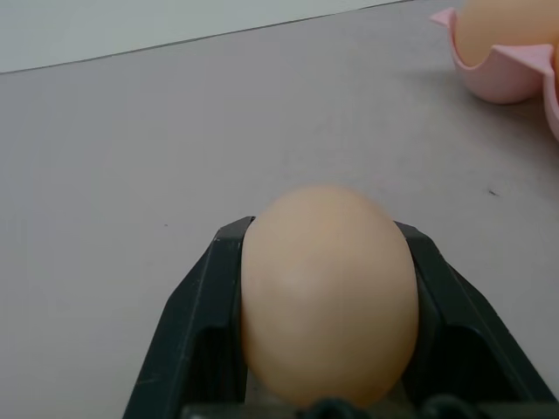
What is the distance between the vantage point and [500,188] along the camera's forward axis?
4.40 inches

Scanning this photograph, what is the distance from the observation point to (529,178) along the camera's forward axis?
113 millimetres

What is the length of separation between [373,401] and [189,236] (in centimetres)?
7.0

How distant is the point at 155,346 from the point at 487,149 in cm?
12.5

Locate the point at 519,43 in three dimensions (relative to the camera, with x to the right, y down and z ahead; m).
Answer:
(0.077, -0.054, 0.109)

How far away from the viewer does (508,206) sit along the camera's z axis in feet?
0.35

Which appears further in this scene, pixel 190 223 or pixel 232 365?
pixel 190 223

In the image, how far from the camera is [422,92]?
5.81 inches

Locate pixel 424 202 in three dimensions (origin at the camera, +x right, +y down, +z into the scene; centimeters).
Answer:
(4.6, -0.3, 11.0)

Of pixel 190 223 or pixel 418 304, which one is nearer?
pixel 418 304

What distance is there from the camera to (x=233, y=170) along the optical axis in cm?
12.7

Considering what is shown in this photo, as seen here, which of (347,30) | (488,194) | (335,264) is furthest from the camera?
(347,30)

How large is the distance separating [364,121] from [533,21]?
0.06 meters

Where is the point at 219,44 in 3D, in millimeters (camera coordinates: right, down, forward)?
(-34, -95, 195)

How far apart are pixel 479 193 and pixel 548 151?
0.118 feet

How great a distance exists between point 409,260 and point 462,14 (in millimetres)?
107

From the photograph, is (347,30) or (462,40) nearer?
(462,40)

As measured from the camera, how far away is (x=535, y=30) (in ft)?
0.35

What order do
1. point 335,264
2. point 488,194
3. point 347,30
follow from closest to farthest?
point 335,264, point 488,194, point 347,30

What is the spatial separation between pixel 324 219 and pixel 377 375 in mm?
30

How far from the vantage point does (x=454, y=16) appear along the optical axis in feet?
0.42

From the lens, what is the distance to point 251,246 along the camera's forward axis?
70 mm

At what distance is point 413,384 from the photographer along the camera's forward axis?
0.218 ft
